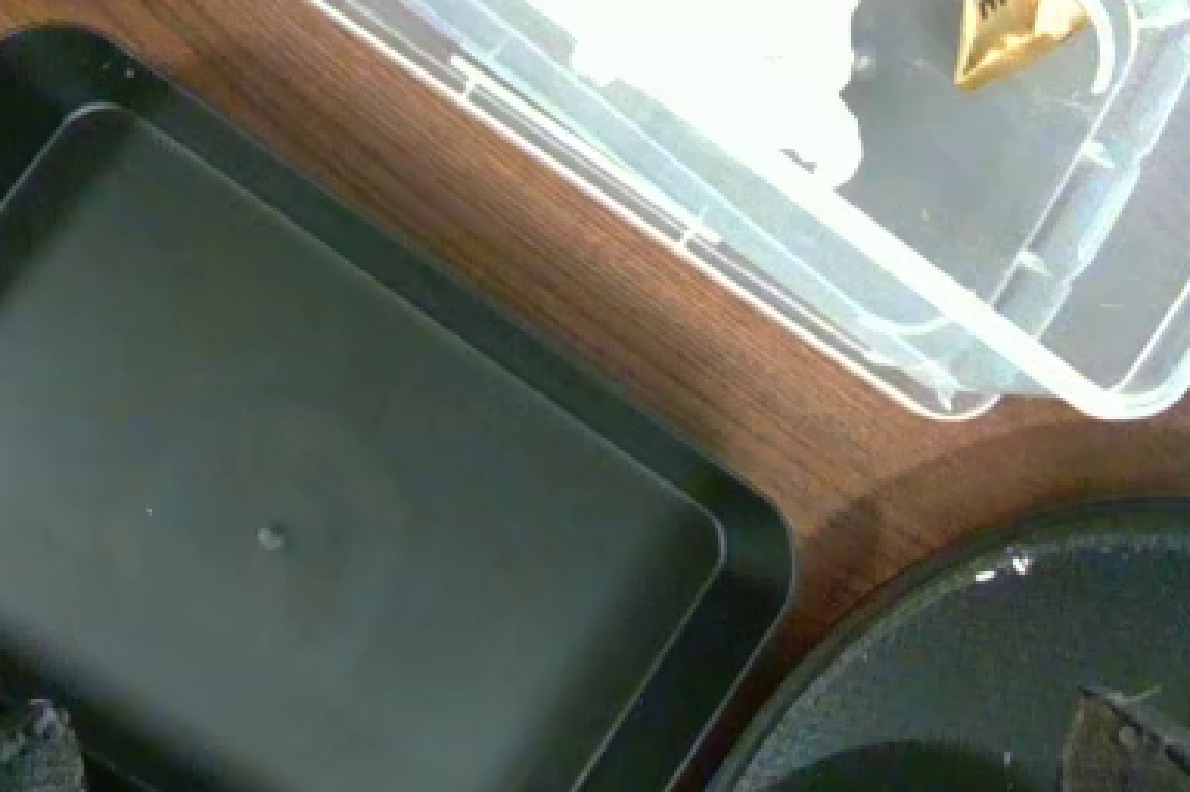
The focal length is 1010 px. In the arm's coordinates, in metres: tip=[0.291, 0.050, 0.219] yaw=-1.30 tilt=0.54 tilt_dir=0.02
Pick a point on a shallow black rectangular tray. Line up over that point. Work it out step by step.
Shallow black rectangular tray: at (132, 458)
Going straight down, the gripper lands at: (473, 547)
Offset right in the image ≈ -0.104 m
Offset up in the image ≈ 0.027 m
Image right, in the arm's axes = (cos(yaw), sin(yaw)) = (cos(-1.30), sin(-1.30)) = (0.267, -0.964)
Image up, in the arm's axes = (-sin(yaw), cos(yaw)) = (0.964, 0.267)
Move = offset right × image right + offset up × image up = -0.104 × (0.267, -0.964) + 0.027 × (0.964, 0.267) = (-0.002, 0.107) m
Target = tip + move = (0.291, 0.050) + (-0.002, 0.107) = (0.289, 0.157) m
Distance to move = √((-0.002)² + 0.107²) = 0.107 m
Lined up before the move (within 0.02 m)? 0.107 ≥ 0.02, so no
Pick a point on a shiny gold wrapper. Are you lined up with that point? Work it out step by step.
Shiny gold wrapper: at (1023, 7)
Going straight down, the gripper lands at: (473, 547)
Offset right in the image ≈ 0.173 m
Offset up in the image ≈ 0.175 m
Image right, in the arm's axes = (cos(yaw), sin(yaw)) = (cos(-1.30), sin(-1.30)) = (0.267, -0.964)
Image up, in the arm's axes = (-sin(yaw), cos(yaw)) = (0.964, 0.267)
Move = offset right × image right + offset up × image up = 0.173 × (0.267, -0.964) + 0.175 × (0.964, 0.267) = (0.215, -0.120) m
Target = tip + move = (0.291, 0.050) + (0.215, -0.120) = (0.506, -0.070) m
Distance to move = √(0.215² + (-0.120)²) = 0.246 m
Lined up (within 0.02 m)? 0.246 ≥ 0.02, so no
